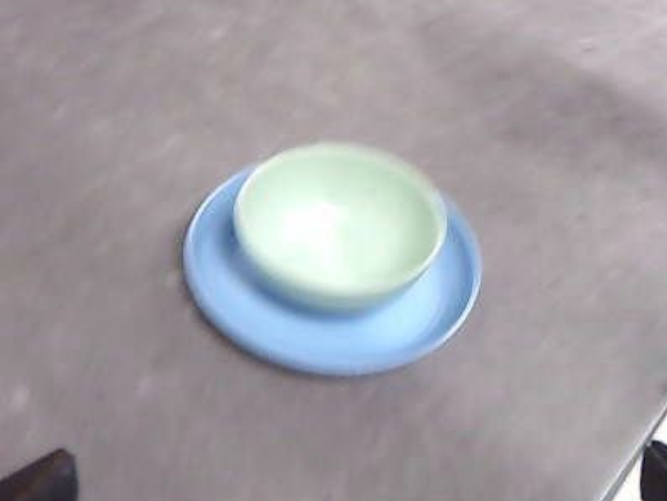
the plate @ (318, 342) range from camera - 0.49 m
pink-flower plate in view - N
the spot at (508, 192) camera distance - 0.62 m
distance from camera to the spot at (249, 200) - 0.51 m
